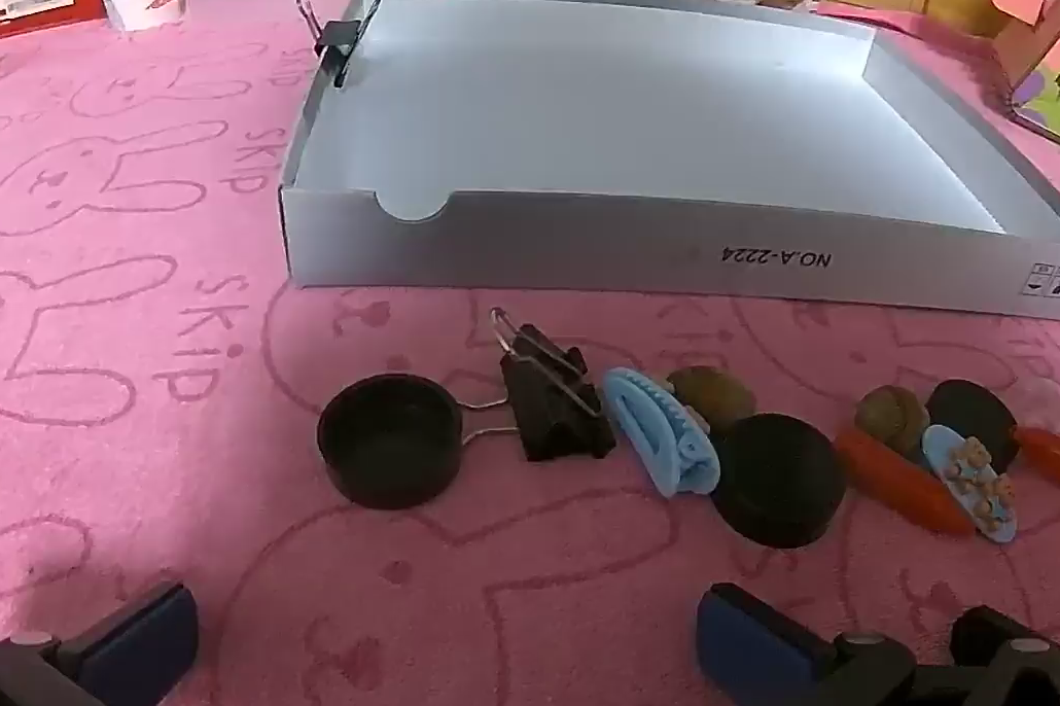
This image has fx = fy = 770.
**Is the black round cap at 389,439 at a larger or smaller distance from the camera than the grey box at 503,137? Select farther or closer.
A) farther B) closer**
B) closer

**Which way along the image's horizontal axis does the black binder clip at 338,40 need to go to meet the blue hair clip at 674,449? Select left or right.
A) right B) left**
A) right

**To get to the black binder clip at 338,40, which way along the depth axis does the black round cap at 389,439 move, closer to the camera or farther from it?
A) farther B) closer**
A) farther

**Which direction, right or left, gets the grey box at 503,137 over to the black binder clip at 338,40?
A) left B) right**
A) left

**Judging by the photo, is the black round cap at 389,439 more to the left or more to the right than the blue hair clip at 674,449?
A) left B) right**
A) left

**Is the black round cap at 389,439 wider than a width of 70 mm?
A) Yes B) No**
B) No

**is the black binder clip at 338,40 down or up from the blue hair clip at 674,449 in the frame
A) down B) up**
B) up

